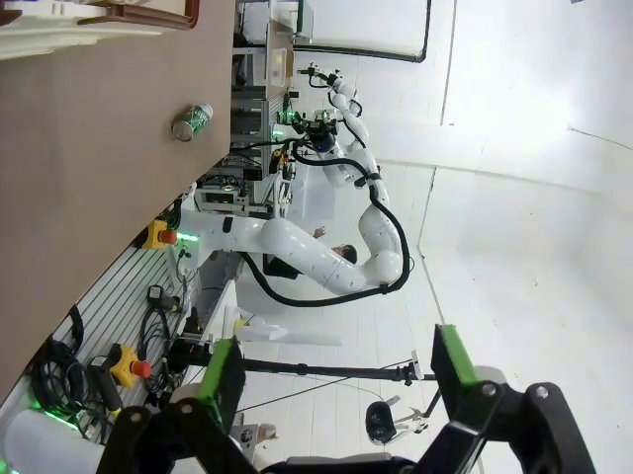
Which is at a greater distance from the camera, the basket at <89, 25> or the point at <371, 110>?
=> the point at <371, 110>
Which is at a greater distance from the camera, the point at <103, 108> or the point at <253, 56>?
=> the point at <253, 56>
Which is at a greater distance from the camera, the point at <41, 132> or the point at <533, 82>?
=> the point at <533, 82>
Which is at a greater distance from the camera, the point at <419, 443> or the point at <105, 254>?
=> the point at <419, 443>
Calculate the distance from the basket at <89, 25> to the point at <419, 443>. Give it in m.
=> 2.82 m
